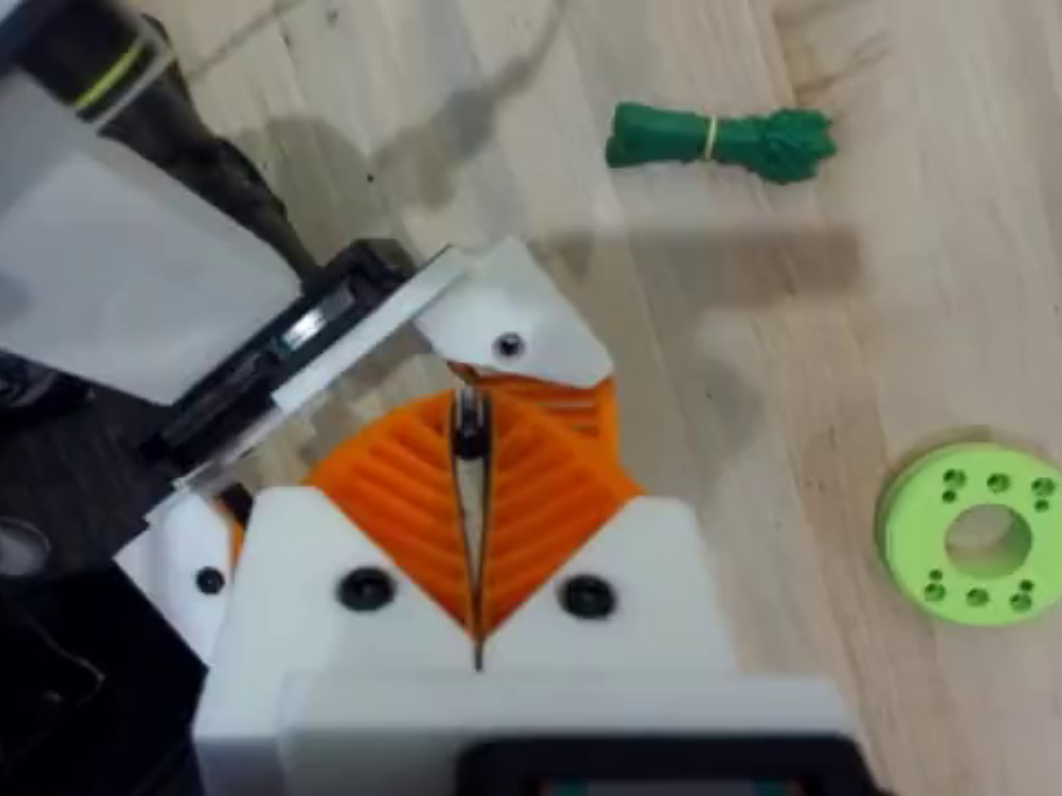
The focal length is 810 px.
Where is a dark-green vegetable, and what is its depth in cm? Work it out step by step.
Location: (726, 140)
Edge pixels: (607, 139), (835, 148)
Apparent span = sqrt((835 - 607)^2 + (148 - 139)^2) = 228 px
Real span ≈ 10.1 cm
Depth = focal length * real span / apparent span = 810 * 10.1 / 228 = 35.9 cm
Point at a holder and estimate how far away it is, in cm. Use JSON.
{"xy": [1056, 538], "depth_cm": 37.9}
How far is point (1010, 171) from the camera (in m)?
0.375
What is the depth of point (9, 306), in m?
0.188
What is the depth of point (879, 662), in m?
0.421
